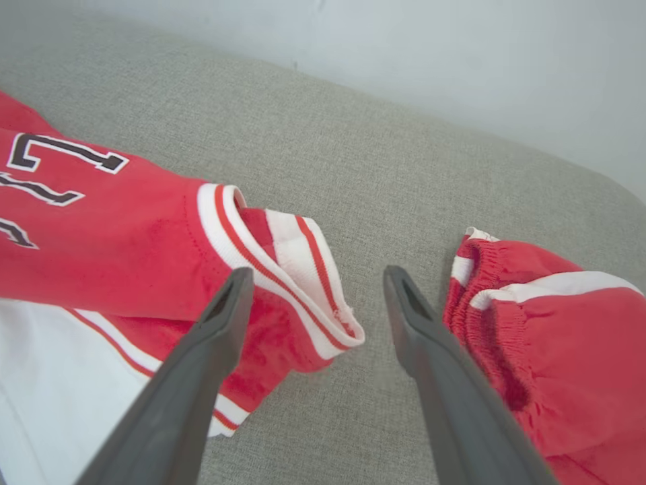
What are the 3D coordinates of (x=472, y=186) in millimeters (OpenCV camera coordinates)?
(129, -48, 281)

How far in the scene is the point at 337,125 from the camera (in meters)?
0.288

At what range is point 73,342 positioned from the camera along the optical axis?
6.91 inches

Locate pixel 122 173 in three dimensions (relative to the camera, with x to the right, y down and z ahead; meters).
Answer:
(-0.101, -0.035, 0.166)

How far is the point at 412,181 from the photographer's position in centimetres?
26.9

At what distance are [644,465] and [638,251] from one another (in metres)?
0.209

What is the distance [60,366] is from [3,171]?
0.104 metres

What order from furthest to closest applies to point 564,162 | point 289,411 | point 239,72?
1. point 564,162
2. point 239,72
3. point 289,411

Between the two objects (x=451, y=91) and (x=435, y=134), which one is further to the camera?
(x=451, y=91)

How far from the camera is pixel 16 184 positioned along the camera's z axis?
154 millimetres

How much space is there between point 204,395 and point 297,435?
130mm

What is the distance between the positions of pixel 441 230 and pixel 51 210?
0.235 m

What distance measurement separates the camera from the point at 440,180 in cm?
27.6

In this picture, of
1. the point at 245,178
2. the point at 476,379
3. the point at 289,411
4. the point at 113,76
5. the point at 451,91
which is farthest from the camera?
the point at 451,91

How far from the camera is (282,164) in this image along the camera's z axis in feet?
0.833

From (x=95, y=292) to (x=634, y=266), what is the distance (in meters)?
0.402

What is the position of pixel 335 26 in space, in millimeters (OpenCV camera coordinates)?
(15, -265, 400)

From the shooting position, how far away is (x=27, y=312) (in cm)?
18.0

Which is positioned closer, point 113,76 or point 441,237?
point 441,237

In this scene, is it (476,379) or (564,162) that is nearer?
(476,379)

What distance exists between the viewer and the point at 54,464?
158 millimetres

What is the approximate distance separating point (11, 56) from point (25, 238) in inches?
9.35

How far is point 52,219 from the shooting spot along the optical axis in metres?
0.142
